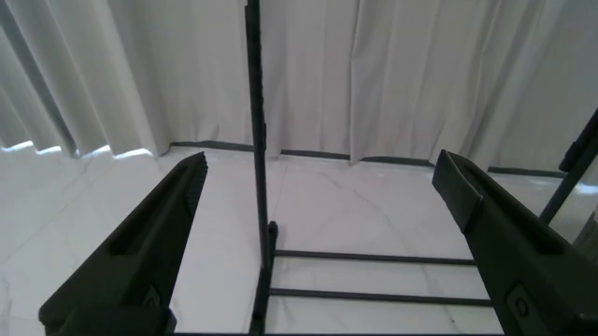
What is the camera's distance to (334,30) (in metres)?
1.165

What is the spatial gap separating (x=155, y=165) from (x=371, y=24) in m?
1.085

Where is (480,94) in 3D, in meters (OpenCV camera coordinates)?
(0.727, -0.301, 1.193)

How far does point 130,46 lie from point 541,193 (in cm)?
179.5

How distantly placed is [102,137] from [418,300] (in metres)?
1.477

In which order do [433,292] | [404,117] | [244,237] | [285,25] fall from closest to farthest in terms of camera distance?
[433,292] < [244,237] < [285,25] < [404,117]

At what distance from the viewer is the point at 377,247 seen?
3.342 ft

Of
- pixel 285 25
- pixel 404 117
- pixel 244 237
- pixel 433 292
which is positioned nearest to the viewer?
pixel 433 292

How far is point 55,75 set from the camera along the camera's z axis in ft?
4.000

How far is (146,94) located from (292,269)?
95.5 cm

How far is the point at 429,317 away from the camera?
821mm

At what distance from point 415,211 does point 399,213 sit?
6.7cm

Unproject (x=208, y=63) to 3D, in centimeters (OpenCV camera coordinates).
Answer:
(-37.7, -45.4, 128.6)

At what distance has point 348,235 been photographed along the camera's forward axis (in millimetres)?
1063

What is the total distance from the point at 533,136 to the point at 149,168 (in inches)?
65.88

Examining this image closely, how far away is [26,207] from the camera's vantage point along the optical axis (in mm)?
1125

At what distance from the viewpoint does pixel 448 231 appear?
1088 millimetres

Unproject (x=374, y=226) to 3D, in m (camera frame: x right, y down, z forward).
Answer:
(0.278, 0.204, 1.099)

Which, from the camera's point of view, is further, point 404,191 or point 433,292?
point 404,191

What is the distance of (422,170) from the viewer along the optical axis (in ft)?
4.550

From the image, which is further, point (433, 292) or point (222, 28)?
point (222, 28)

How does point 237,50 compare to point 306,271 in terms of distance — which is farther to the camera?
point 237,50

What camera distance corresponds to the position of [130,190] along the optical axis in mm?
1218
